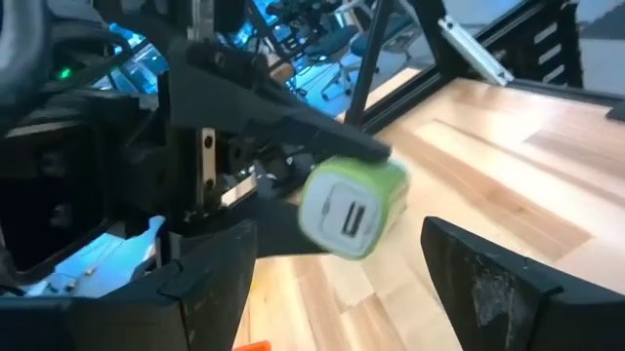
Could you tell me the width of the green-and-white USB charger? Tell me briefly.
Best guess: 29 millimeters.
distance from camera to the green-and-white USB charger? Tell me briefly.
Depth: 98 millimeters.
